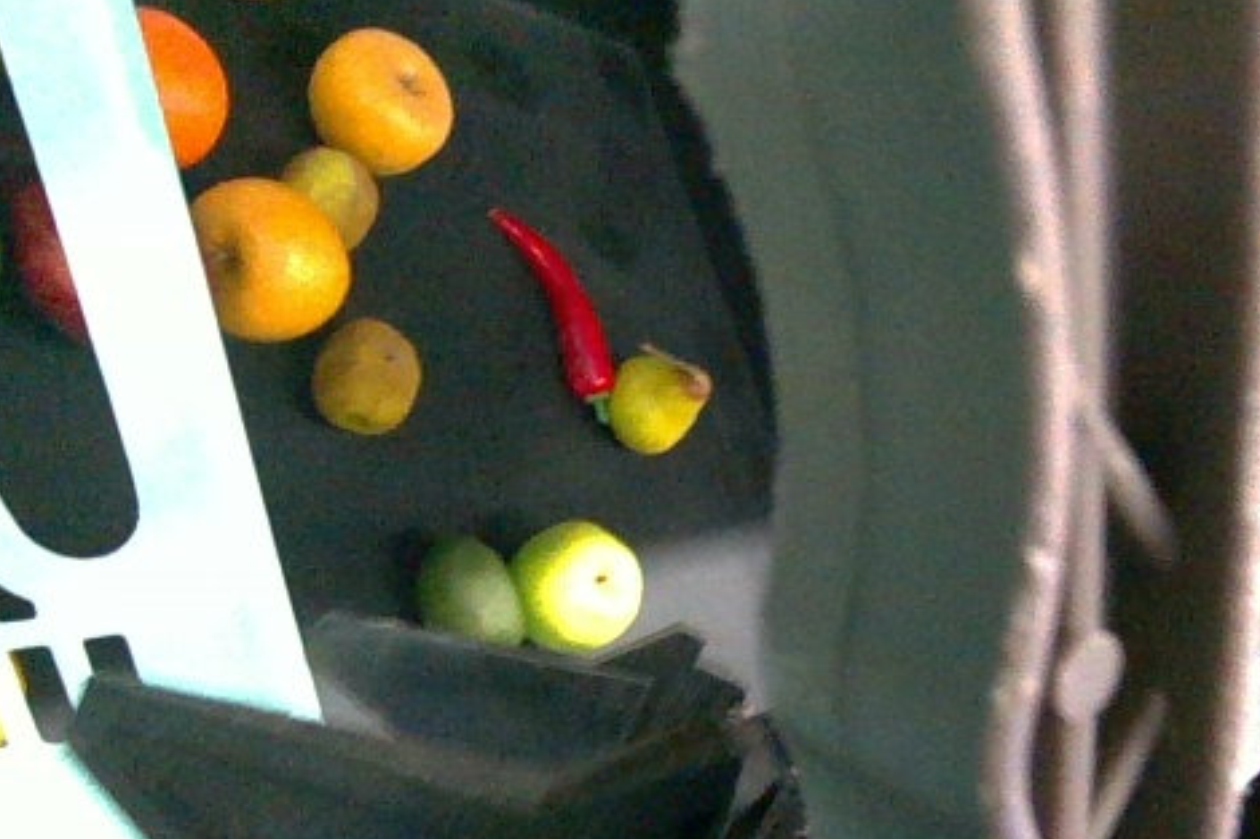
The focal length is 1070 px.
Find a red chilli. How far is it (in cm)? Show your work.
Position in the image: (561, 304)
Edges: (524, 222), (603, 395)
Apparent span = √((603 - 524)² + (395 - 222)²) = 190 px
Actual span ≈ 13.5 cm
Depth = focal length · actual span / apparent span = 1070 · 13.5 / 190 = 76.0 cm
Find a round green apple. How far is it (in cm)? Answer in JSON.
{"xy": [577, 585], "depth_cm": 60.6}
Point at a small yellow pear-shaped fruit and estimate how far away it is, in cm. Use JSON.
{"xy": [663, 400], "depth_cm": 72.9}
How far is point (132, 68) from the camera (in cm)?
18.5
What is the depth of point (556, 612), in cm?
60.5
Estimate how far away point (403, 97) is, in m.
0.62
